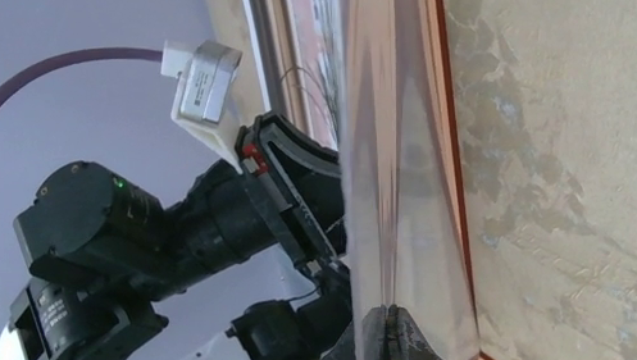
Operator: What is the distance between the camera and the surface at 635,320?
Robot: I'd estimate 28 centimetres.
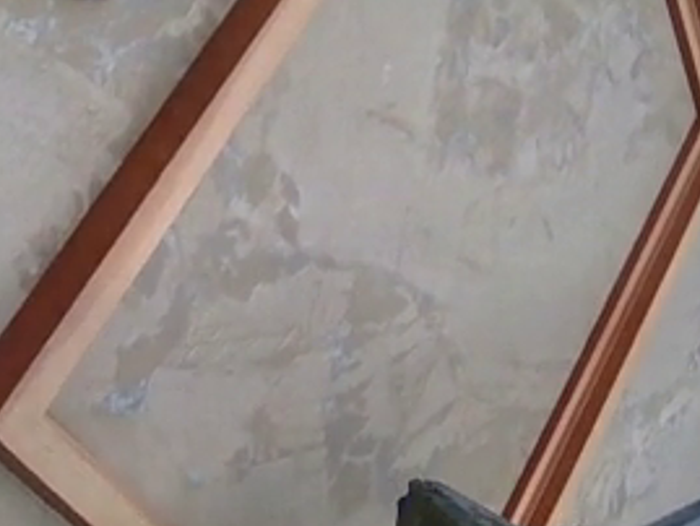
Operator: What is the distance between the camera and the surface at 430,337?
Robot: I'd estimate 50 centimetres.
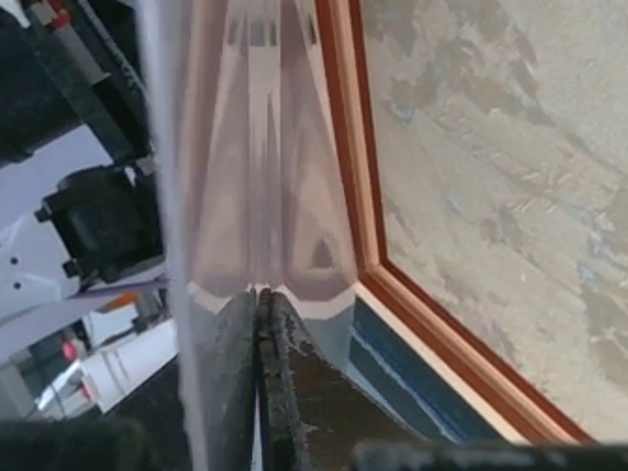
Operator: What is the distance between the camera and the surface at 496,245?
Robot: I'd estimate 36 centimetres.
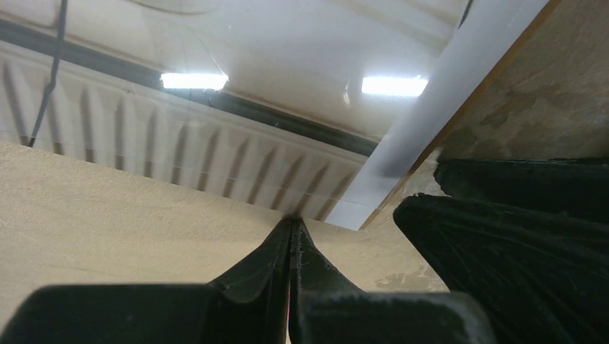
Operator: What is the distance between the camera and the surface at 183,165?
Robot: I'd estimate 11 centimetres.
